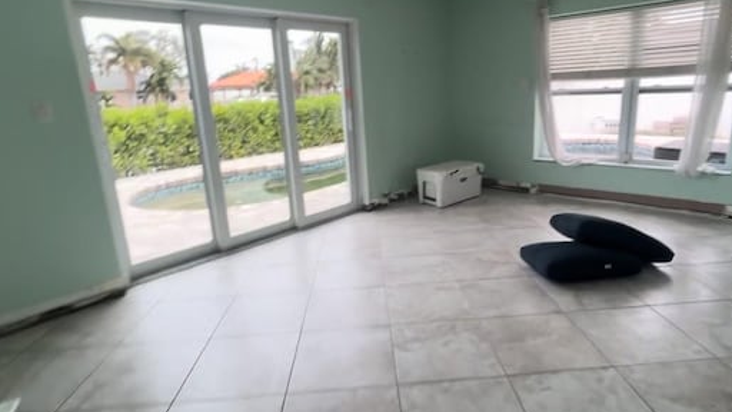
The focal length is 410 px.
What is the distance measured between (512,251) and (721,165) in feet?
7.02

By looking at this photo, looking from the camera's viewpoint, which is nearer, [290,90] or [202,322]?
[202,322]

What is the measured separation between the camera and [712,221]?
3.52 metres

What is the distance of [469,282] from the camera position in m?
2.75

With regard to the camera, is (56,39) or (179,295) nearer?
(56,39)

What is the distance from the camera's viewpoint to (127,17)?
7.48ft

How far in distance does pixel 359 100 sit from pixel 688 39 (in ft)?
9.05

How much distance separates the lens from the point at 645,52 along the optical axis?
316 cm

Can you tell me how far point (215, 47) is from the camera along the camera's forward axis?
9.93ft

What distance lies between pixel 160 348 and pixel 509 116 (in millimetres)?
4119

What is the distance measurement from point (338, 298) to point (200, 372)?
0.90 m

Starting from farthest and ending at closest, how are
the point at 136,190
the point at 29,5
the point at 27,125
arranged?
the point at 136,190 > the point at 27,125 > the point at 29,5

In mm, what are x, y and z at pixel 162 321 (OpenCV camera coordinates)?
(-1211, 686, 2528)

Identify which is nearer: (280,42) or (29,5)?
(29,5)

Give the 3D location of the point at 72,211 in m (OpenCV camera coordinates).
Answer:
(-1.75, 0.03, 2.54)

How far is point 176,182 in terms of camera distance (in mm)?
3121

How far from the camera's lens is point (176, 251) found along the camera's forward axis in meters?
3.30

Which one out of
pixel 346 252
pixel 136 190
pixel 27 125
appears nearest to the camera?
pixel 27 125

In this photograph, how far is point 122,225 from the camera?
2.82 meters

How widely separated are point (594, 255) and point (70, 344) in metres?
3.16

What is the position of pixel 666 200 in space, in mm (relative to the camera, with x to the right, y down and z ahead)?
(2964, -50, 3864)

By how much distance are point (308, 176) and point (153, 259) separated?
4.92ft

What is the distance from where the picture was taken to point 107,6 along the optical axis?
202 centimetres
